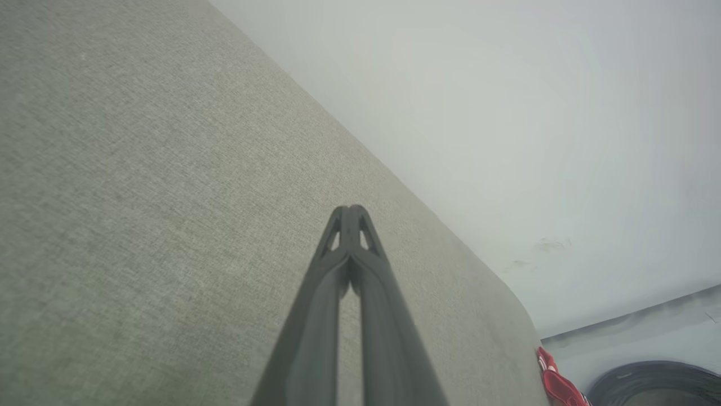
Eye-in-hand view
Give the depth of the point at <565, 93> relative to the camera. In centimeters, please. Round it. 55
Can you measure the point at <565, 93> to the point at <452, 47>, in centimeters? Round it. 26
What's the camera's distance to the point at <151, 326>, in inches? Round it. 5
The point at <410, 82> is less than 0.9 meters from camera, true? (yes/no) yes
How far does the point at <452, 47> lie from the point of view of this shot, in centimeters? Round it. 52
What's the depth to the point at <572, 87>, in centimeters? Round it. 54
